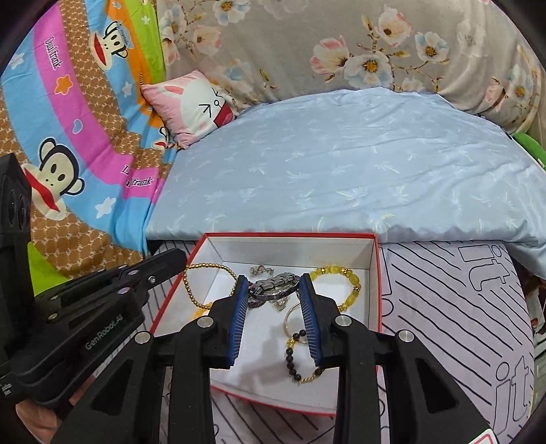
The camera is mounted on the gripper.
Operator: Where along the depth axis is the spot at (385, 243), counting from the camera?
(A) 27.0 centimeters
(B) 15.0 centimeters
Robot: (A)
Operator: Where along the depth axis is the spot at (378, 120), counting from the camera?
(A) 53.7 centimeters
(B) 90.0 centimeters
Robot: (A)
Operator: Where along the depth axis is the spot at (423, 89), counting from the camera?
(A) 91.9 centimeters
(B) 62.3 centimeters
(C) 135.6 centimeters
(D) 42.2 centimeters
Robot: (B)
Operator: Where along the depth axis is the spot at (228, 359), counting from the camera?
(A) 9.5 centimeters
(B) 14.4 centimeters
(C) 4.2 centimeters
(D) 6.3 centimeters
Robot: (D)
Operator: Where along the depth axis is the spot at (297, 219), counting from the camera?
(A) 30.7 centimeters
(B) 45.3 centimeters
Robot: (A)
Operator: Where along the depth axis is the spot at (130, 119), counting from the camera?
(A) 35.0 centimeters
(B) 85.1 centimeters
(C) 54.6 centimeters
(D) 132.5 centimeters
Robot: (C)
